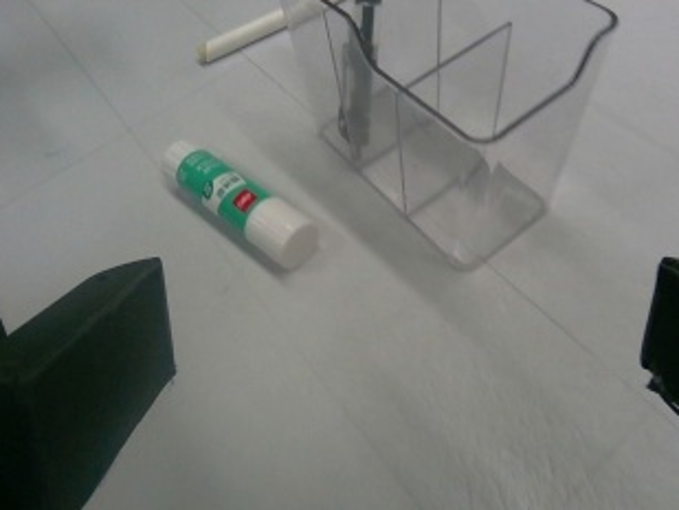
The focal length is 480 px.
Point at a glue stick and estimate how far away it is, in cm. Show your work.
Location: (275, 229)
Endpoints: (225, 221), (254, 182)
Size in pixels = √((254 − 225)² + (221 − 182)²) = 49 px
Actual size ≈ 2.4 cm
Depth = focal length × actual size / size in pixels = 480 × 2.4 / 49 = 23.5 cm
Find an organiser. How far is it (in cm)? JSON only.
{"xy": [418, 106], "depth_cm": 16.2}
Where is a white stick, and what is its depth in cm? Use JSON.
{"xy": [266, 25], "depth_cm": 33.1}
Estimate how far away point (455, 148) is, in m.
0.161
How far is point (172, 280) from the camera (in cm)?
24.2
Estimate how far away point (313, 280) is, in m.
0.231
